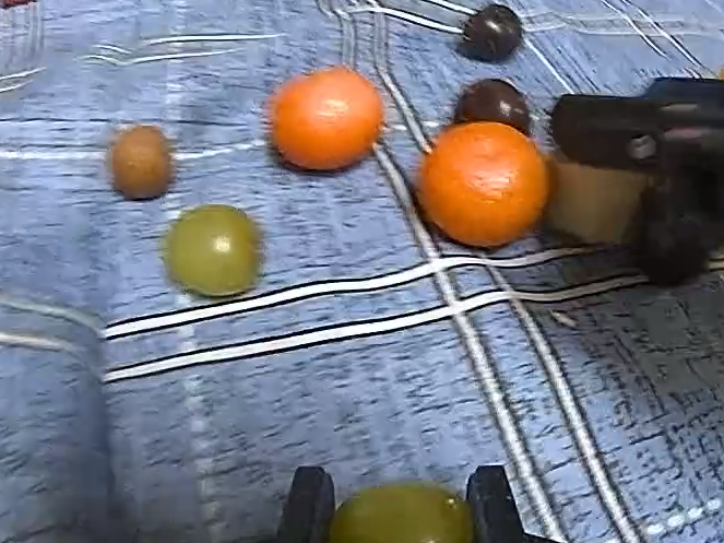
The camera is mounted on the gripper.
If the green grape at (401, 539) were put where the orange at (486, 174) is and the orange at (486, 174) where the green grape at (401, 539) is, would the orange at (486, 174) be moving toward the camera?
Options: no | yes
yes
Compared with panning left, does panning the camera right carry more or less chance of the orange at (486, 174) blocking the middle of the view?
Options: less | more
more
